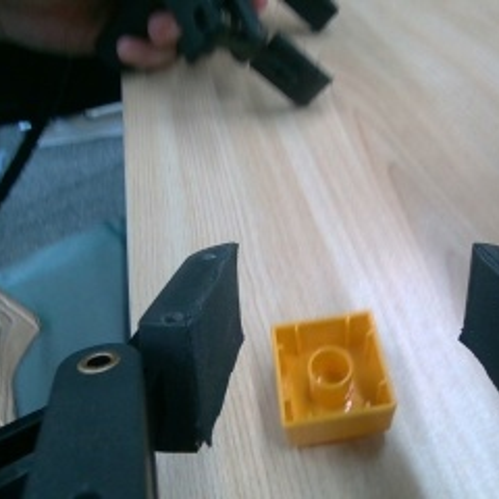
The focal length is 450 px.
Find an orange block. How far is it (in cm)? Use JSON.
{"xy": [337, 402], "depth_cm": 13.0}
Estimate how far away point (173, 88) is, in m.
0.275
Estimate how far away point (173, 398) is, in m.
0.072
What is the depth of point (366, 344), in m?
0.138
